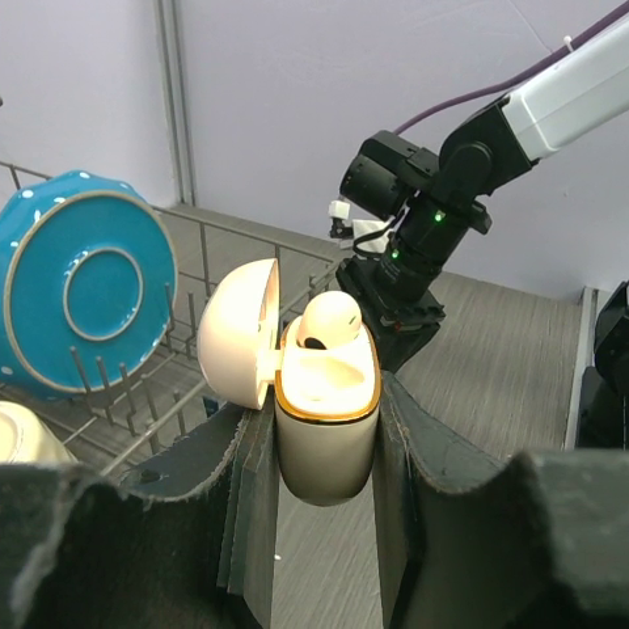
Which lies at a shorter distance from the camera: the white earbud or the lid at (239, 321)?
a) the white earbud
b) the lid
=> b) the lid
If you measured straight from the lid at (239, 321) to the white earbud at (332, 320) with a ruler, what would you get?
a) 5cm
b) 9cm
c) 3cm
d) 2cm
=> c) 3cm
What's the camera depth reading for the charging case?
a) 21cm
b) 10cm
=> b) 10cm
